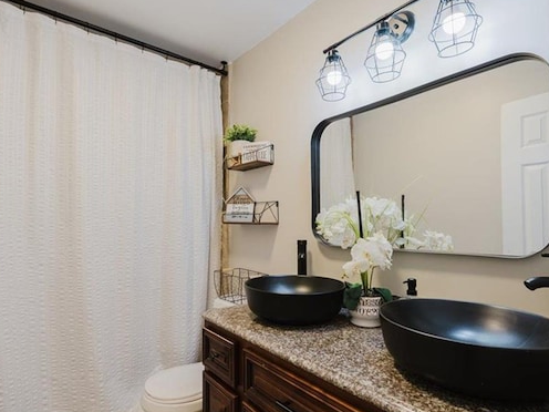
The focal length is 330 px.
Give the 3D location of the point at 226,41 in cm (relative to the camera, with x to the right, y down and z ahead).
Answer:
(-32, -108, 221)

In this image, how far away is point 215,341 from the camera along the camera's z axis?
1352 millimetres

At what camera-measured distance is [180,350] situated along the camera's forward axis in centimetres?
210

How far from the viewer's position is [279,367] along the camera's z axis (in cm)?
104

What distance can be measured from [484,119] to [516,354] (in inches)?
31.8

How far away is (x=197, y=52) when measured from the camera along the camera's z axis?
2.35 meters

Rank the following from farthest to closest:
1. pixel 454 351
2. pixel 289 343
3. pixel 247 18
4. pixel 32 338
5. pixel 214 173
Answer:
pixel 214 173 → pixel 247 18 → pixel 32 338 → pixel 289 343 → pixel 454 351

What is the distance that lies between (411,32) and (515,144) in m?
0.61

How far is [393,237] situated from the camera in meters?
1.35

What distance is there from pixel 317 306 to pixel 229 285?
1252mm

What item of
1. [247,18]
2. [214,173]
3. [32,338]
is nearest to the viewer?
[32,338]

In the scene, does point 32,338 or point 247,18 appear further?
point 247,18

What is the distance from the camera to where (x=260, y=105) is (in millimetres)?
2176

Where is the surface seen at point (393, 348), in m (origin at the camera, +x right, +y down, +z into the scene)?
(0.30, 0.36, 0.83)

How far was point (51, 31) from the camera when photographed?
5.89ft

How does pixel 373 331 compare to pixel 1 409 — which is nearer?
pixel 373 331

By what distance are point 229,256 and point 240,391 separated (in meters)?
1.25

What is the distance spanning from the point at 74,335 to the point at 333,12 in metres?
2.16

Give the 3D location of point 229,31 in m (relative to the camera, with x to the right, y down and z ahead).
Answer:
(-0.28, -1.08, 2.09)

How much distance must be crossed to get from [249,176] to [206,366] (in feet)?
4.03

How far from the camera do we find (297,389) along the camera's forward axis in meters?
0.97

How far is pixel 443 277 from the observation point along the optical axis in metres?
1.23

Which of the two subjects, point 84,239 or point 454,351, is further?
point 84,239
